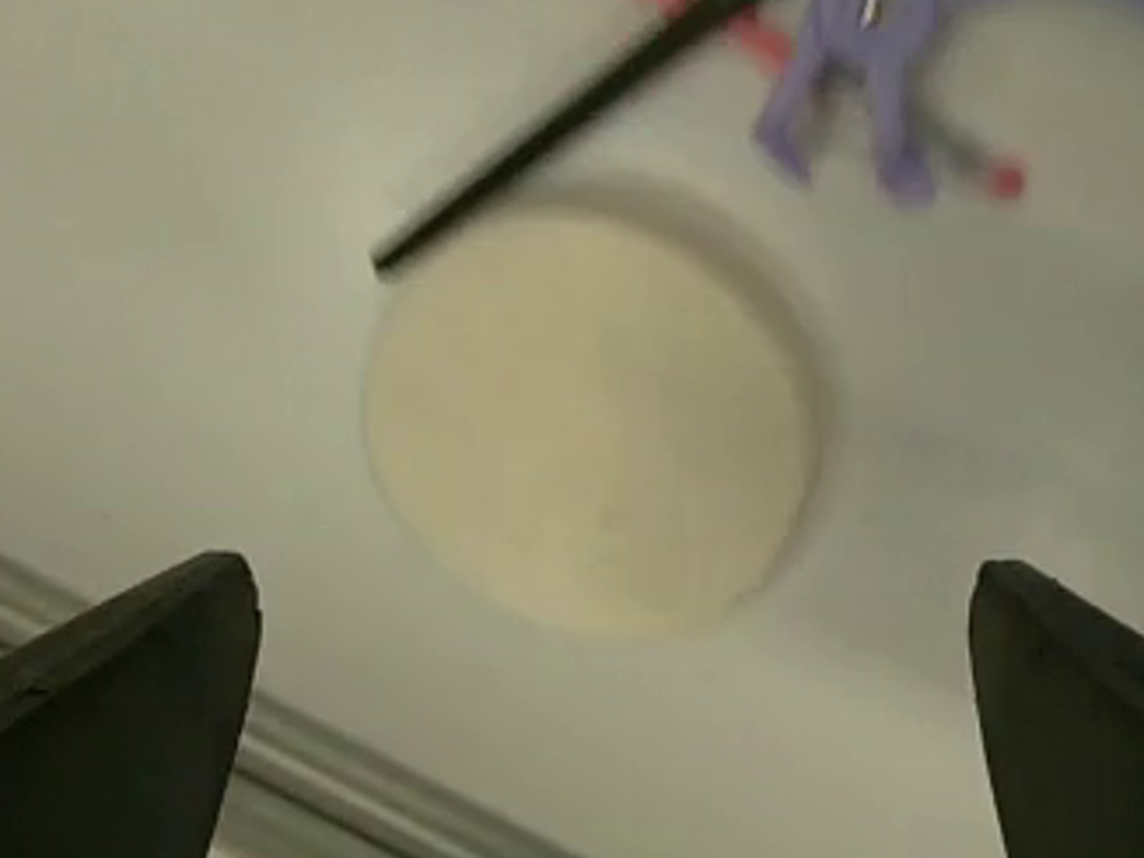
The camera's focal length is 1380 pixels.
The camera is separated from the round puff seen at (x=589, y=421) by 25.7 cm.
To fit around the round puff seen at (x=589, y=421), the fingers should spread 8.7 cm.
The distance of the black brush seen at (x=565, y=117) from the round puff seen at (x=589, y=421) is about 5.6 cm.
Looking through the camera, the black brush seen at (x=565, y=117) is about 23.8 cm away.
